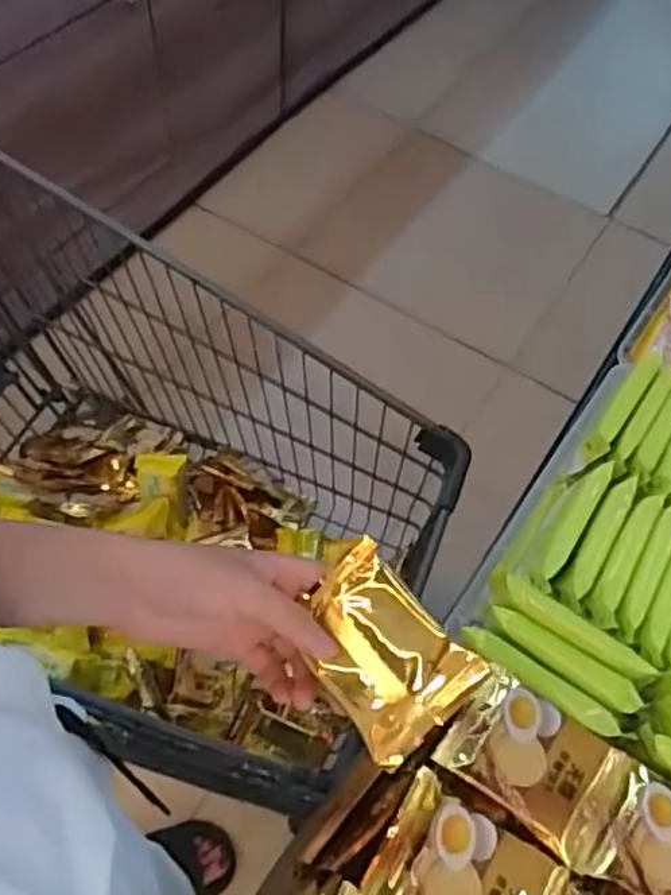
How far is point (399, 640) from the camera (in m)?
0.371
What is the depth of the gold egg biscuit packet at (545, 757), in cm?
42.6
